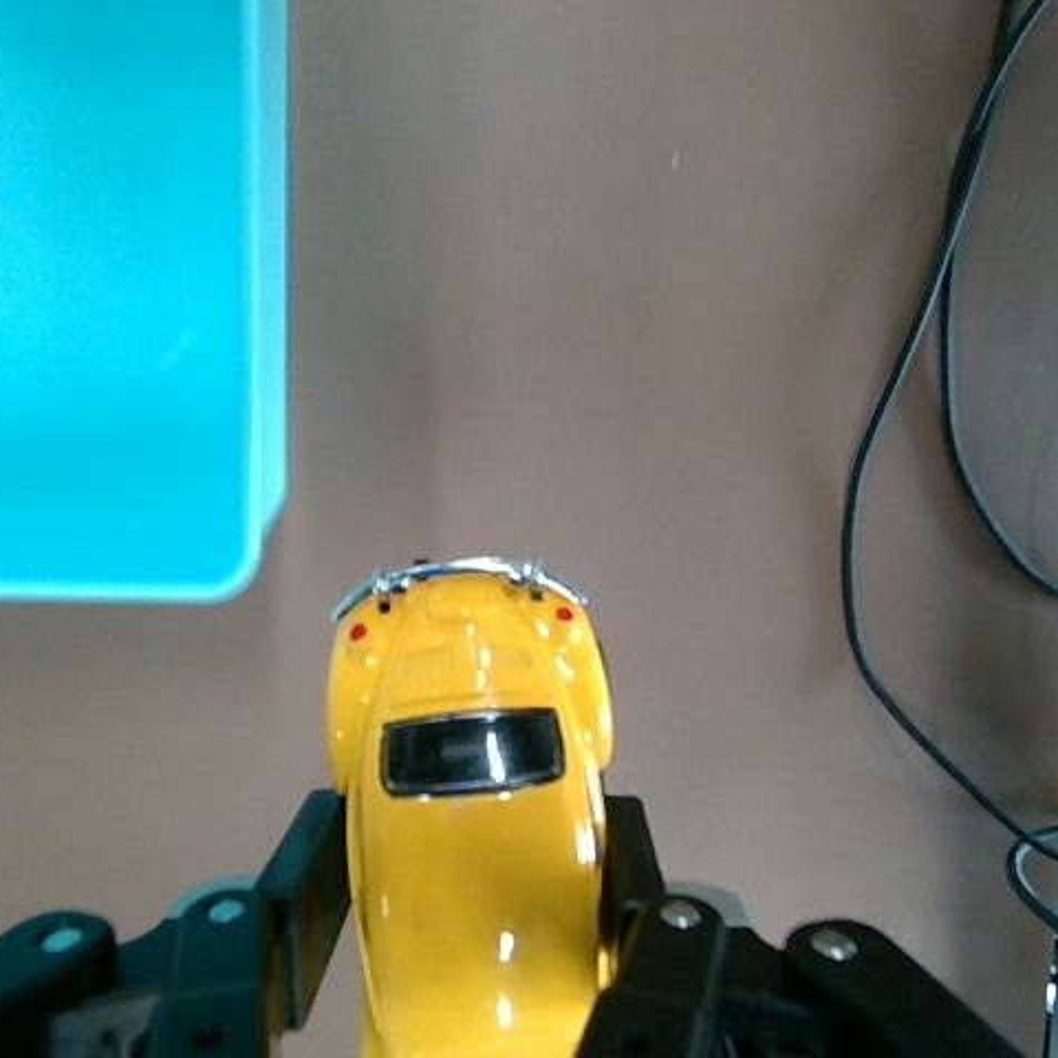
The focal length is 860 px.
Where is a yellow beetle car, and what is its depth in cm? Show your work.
Position in the image: (470, 732)
Edge pixels: (347, 807), (602, 807)
Size in pixels = 602 - 347 = 255 px
Actual size ≈ 3.8 cm
Distance from the camera = focal length × actual size / size in pixels = 860 × 3.8 / 255 = 12.8 cm
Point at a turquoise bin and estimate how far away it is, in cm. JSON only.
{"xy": [58, 170], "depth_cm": 29.7}
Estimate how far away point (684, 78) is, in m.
0.318
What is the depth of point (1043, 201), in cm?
34.2
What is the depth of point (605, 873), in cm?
13.5
